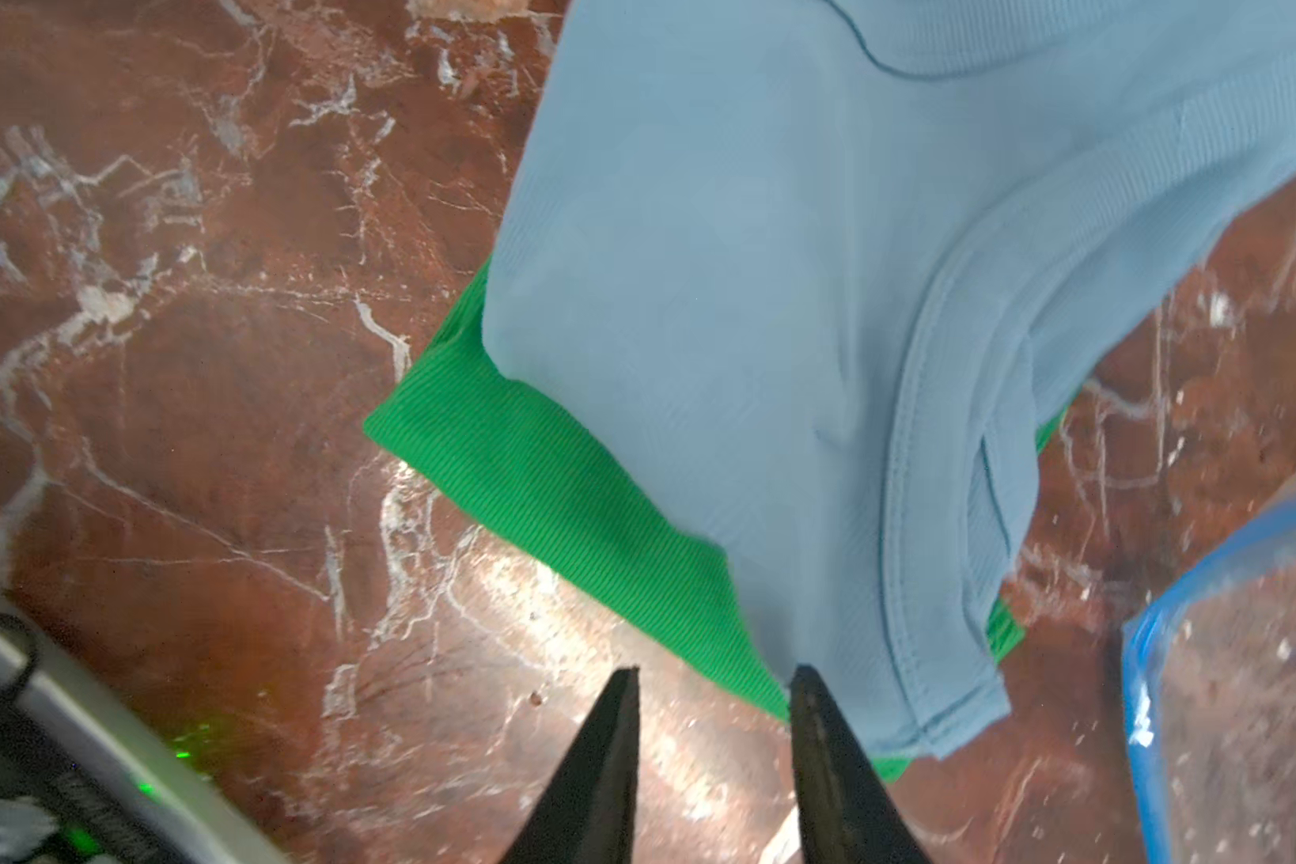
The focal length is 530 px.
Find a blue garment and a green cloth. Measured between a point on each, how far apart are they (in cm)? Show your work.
Blue garment: at (892, 154), depth ≈ 14.0 cm
Green cloth: at (480, 431), depth ≈ 14.6 cm
Difference in the image plane ≈ 13.0 cm
Depth difference = 14.6 - 14.0 = 0.6 cm
Distance = √(difference in the image plane² + depth difference²) = √(13.0² + 0.6²) = 13.0 cm
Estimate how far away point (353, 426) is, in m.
0.162
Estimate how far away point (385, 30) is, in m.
0.158
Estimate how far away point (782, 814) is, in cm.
18.2
